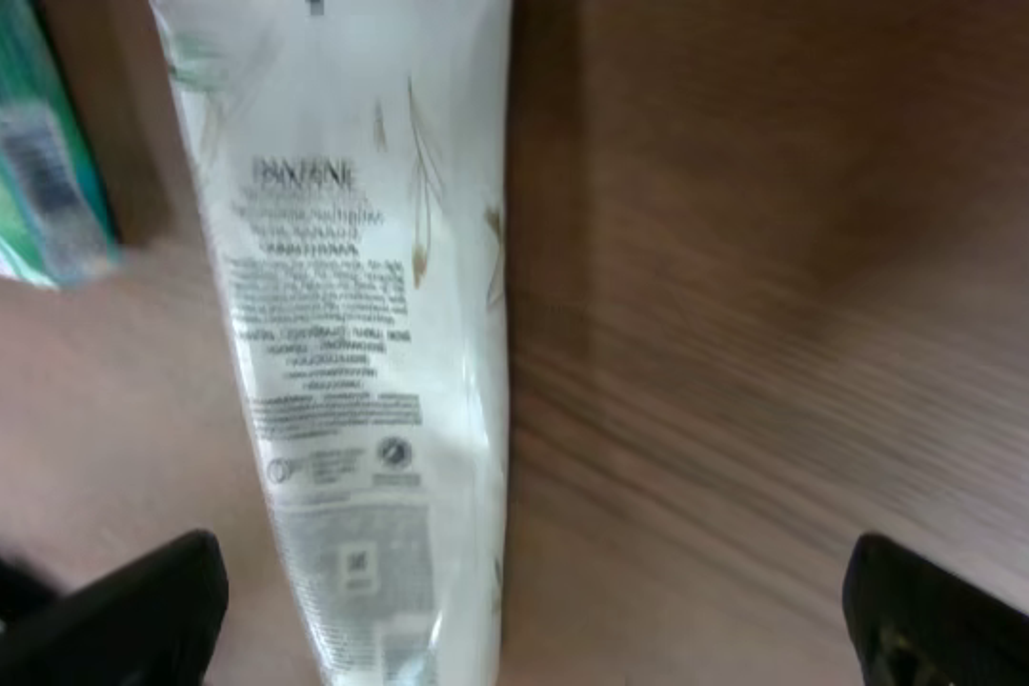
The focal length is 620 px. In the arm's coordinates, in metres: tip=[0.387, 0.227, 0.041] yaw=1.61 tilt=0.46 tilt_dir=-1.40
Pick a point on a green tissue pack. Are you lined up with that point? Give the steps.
Green tissue pack: at (14, 201)
Where the gripper would land: (633, 402)
Gap right in the picture ≈ -0.167 m
Gap up in the picture ≈ 0.032 m
Picture right, in the arm's axes = (cos(yaw), sin(yaw)) = (cos(1.61), sin(1.61)) = (-0.039, 0.999)
Picture up, in the arm's axes = (-sin(yaw), cos(yaw)) = (-0.999, -0.039)
Move = gap right × picture right + gap up × picture up = -0.167 × (-0.039, 0.999) + 0.032 × (-0.999, -0.039) = (-0.025, -0.168) m
New position = tip + move = (0.387, 0.227) + (-0.025, -0.168) = (0.362, 0.059) m
Length of the move = √((-0.025)² + (-0.168)²) = 0.170 m
Lined up (within 0.02 m)? 0.170 ≥ 0.02, so no
